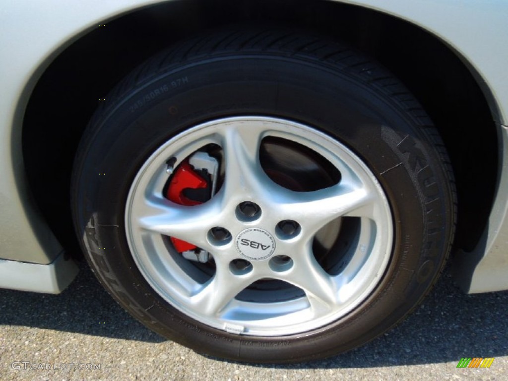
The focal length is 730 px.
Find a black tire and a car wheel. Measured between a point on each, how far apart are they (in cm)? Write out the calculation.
Black tire: pixel (285, 96), depth ≈ 113.7 cm
Car wheel: pixel (265, 197), depth ≈ 121.3 cm
Difference in the image plane ≈ 16.0 cm
Depth difference = 121.3 - 113.7 = 7.6 cm
Total distance = √(difference in the image plane² + depth difference²) = √(16.0² + 7.6²) = 17.7 cm
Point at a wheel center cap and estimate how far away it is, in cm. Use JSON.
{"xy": [255, 244], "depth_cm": 124.9}
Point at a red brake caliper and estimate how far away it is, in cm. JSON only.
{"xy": [178, 195], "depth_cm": 129.6}
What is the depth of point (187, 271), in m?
1.352
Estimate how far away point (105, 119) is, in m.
1.187
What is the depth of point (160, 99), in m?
1.155
